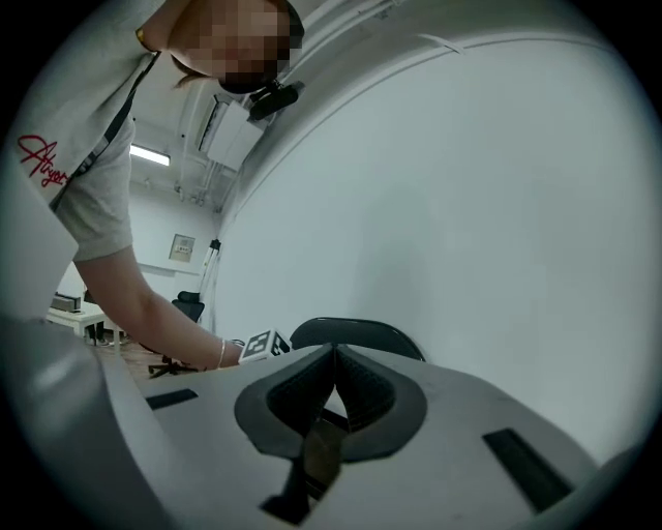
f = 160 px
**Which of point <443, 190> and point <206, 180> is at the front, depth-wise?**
Point <443, 190>

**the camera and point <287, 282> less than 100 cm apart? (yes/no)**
Yes

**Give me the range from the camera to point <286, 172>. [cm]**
93 cm

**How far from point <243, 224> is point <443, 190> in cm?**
156 cm

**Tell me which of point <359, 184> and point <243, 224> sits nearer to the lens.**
Point <359, 184>

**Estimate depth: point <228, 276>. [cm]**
142 cm

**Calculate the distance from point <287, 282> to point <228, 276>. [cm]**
116 cm

